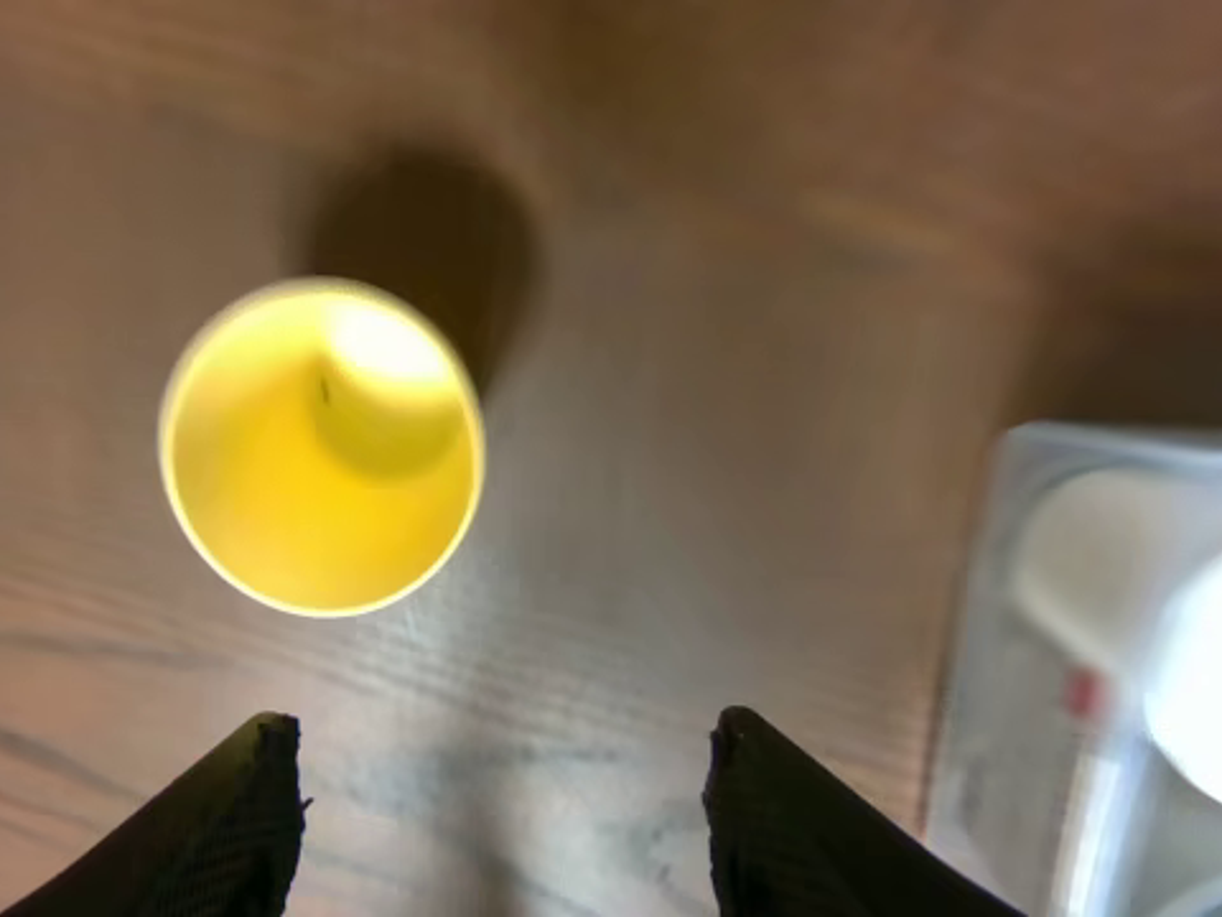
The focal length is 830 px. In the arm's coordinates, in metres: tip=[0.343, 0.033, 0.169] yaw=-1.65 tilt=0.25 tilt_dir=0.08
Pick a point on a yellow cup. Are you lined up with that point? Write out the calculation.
Yellow cup: at (322, 424)
Going straight down, the gripper lands at: (516, 453)
Offset right in the image: about -0.064 m
Offset up in the image: about 0.010 m
Image right, in the arm's axes = (cos(yaw), sin(yaw)) = (cos(-1.65), sin(-1.65)) = (-0.079, -0.997)
Image up, in the arm's axes = (-sin(yaw), cos(yaw)) = (0.997, -0.079)
Move = offset right * image right + offset up * image up = -0.064 * (-0.079, -0.997) + 0.010 * (0.997, -0.079) = (0.015, 0.063) m
New position = tip + move = (0.343, 0.033) + (0.015, 0.063) = (0.358, 0.096) m
Length of the move = sqrt(0.015^2 + 0.063^2) = 0.065 m
Lined up (within 0.02 m)? 0.065 >= 0.02, so no
